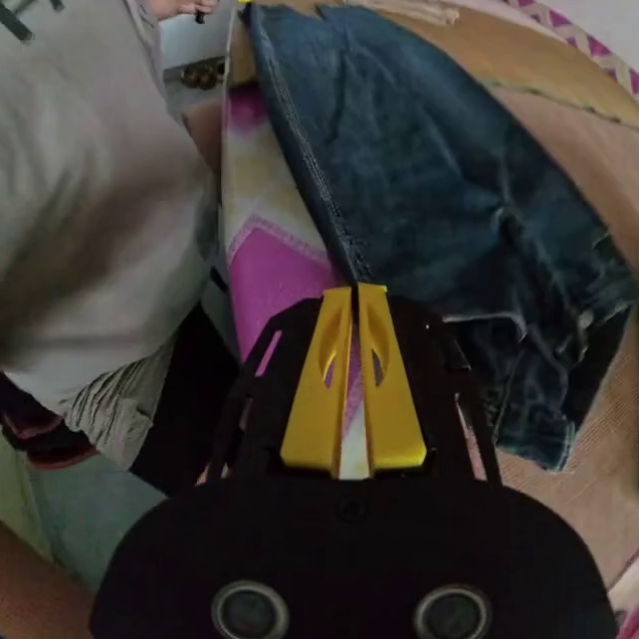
How far from pixel (566,128) is pixel (557,257), in inches? Format: JSON Answer: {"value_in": 21.1}
Who's closer to the camera, pixel (403,219) or pixel (566,128)? Format: JSON Answer: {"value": "pixel (403,219)"}
depth from camera for pixel (528,341)
In inches, please. Format: JSON Answer: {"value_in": 10.5}
How far away does pixel (443,88) sit from the point where this was shot, in inches? Format: JSON Answer: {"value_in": 16.8}
In this picture, how far from the camera is pixel (442,137), in inches? Format: JSON Answer: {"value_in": 14.5}
